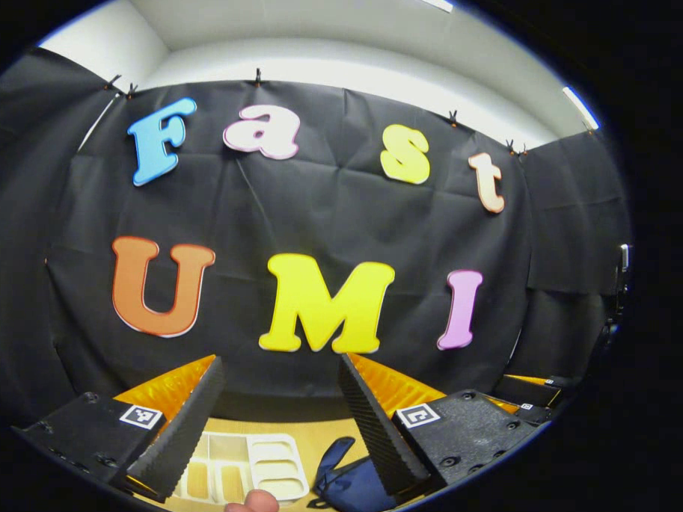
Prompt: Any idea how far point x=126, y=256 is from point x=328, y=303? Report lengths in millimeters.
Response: About 581mm, straight-line.

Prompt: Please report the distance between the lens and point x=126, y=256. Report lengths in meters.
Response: Looks like 0.438m.

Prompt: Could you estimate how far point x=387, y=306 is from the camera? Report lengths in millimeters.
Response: About 659mm from the camera.

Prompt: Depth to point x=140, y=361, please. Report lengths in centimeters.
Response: About 43.0cm from the camera.

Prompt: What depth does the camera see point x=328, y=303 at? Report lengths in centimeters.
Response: 61.5cm, roughly.

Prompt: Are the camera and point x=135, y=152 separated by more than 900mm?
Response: no

